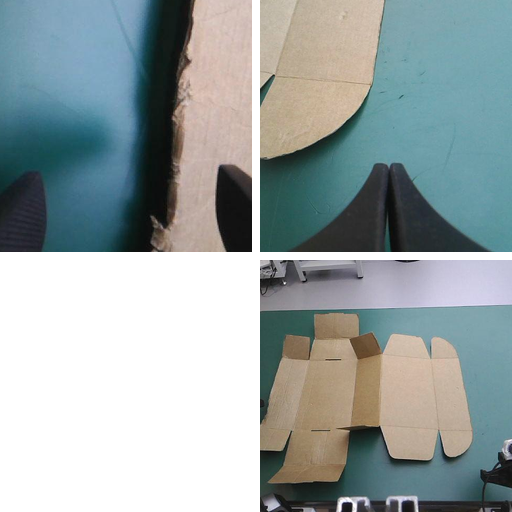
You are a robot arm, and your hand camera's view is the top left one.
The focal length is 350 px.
**Please state the horizontal and vertical adjustment that aligns the gripper's axis with the teal-green cover seen at (8,55).
A: left: 0.04m, down: 0.04m
B: right: 0.04m, up: 0.04m
C: right: 0.04m, down: 0.04m
D: left: 0.04m, up: 0.04m**
D

**Depth to the teal-green cover seen at (8,55), please.
A: 0.13m
B: 0.31m
C: 0.49m
D: 0.20m**
A

